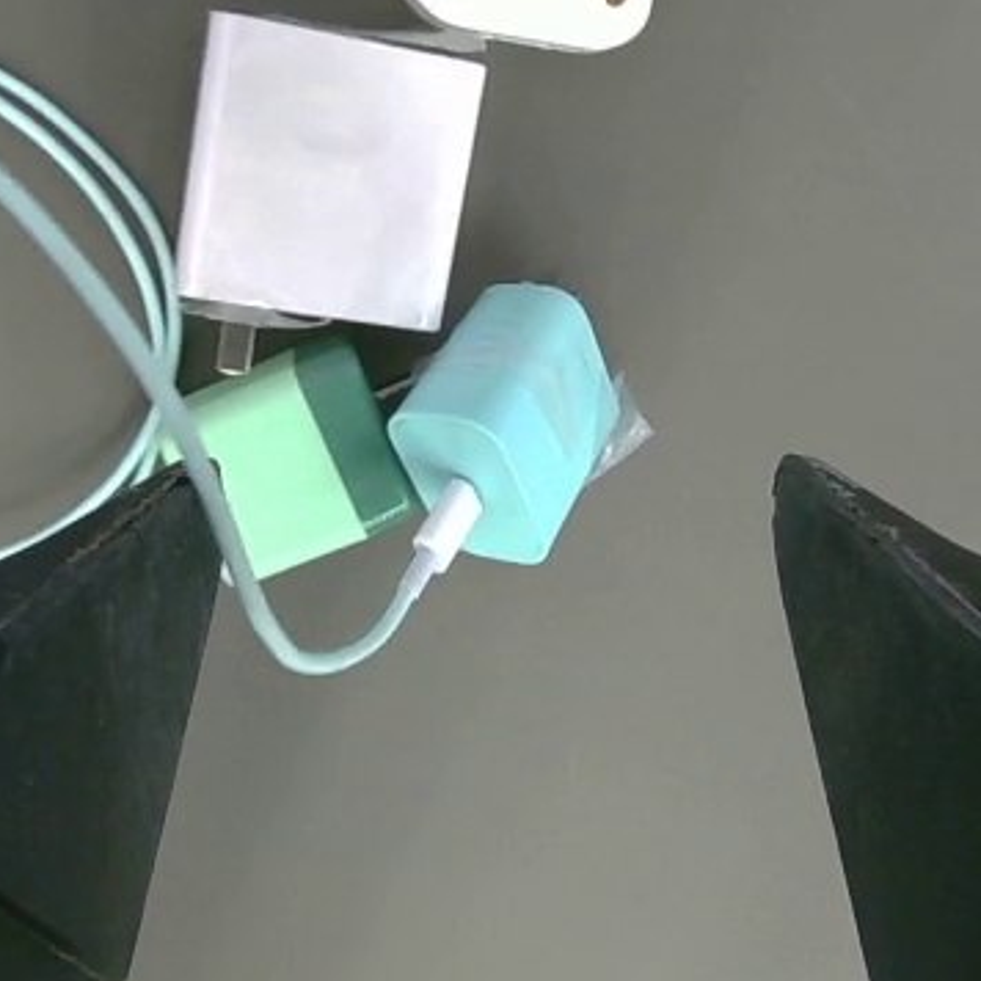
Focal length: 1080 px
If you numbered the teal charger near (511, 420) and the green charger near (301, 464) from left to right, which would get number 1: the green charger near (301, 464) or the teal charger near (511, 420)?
The green charger.
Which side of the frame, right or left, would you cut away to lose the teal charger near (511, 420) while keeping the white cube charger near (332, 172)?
Right.
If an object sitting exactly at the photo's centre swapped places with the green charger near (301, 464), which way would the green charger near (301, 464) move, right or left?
Right.
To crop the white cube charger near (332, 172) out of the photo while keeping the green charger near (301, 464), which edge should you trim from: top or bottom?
Top.
